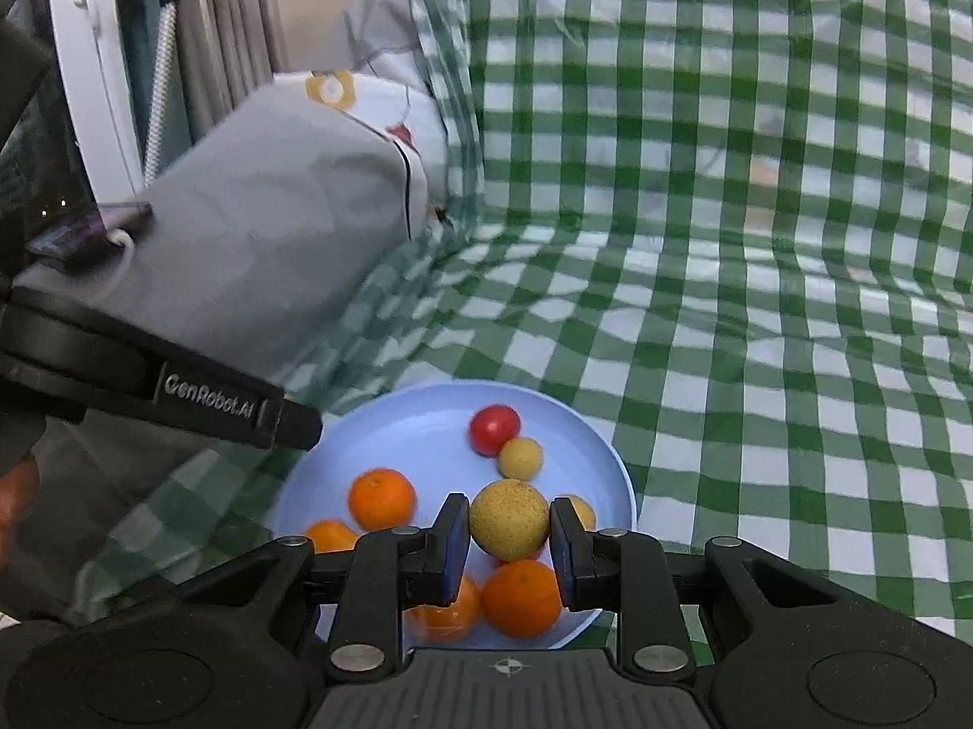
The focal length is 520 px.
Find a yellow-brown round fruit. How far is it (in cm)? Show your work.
Location: (508, 515)
Edges: (482, 548), (538, 492)
Span in pixels = sqrt((538 - 482)**2 + (548 - 492)**2) = 79 px
True span ~ 2.1 cm
Depth = focal length * true span / span in pixels = 520 * 2.1 / 79 = 13.8 cm
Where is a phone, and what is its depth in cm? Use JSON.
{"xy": [88, 248], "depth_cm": 23.1}
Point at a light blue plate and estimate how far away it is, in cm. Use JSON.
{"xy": [413, 431], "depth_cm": 32.3}
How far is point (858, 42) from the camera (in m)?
0.35
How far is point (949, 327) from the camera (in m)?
0.36
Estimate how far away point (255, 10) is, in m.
0.67
